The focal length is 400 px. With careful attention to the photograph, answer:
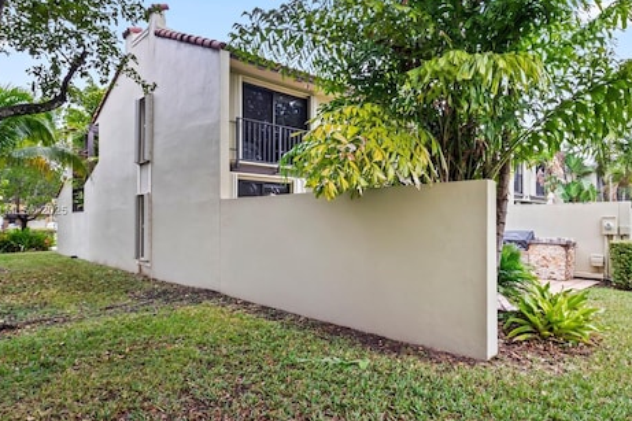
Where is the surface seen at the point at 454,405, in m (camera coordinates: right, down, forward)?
(1.16, 1.62, 3.26)

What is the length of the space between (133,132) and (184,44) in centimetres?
330

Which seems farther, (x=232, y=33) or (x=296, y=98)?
(x=296, y=98)

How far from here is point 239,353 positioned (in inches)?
181

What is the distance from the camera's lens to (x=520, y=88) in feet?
12.3

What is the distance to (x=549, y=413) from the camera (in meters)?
3.09

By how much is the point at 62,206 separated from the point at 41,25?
39.1ft

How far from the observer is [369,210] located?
529 cm

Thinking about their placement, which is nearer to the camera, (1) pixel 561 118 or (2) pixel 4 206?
(1) pixel 561 118

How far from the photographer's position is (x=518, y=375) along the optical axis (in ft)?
12.5

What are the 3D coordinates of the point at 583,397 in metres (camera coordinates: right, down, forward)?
(2.32, 1.61, 3.35)

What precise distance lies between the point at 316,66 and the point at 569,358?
4.85 meters

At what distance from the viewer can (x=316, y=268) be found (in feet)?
20.2

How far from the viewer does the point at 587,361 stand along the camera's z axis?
4.16m

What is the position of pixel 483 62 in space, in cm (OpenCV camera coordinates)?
(149, -132, 348)

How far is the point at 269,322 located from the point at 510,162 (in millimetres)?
4056

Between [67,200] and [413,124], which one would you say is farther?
[67,200]

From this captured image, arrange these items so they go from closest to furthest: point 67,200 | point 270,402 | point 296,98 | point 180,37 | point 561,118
point 270,402 < point 561,118 < point 180,37 < point 296,98 < point 67,200

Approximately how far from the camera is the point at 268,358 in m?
4.42

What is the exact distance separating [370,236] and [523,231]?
24.6 feet

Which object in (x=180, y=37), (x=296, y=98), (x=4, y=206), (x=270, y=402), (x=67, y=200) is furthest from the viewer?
(x=4, y=206)

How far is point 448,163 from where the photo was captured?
5042 mm

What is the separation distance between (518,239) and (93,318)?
9457mm
